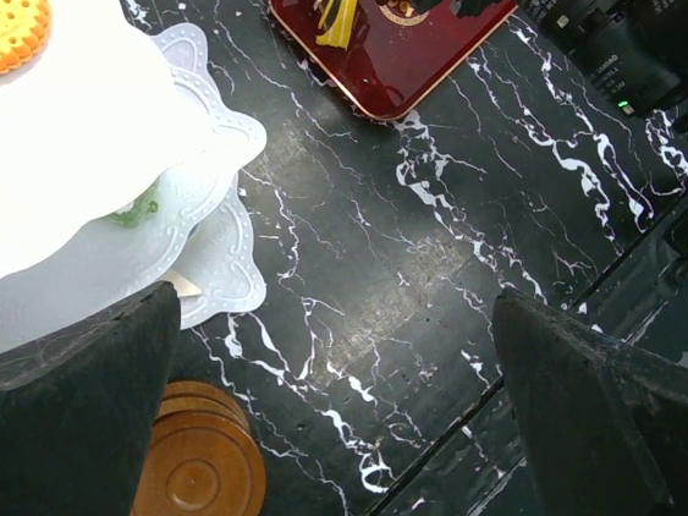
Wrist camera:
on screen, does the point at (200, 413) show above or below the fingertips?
In the picture, the point at (200, 413) is below the fingertips.

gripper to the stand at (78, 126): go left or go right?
Should be left.

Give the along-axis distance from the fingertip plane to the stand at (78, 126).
Close to 7.0 cm.

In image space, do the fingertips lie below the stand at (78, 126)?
Yes.

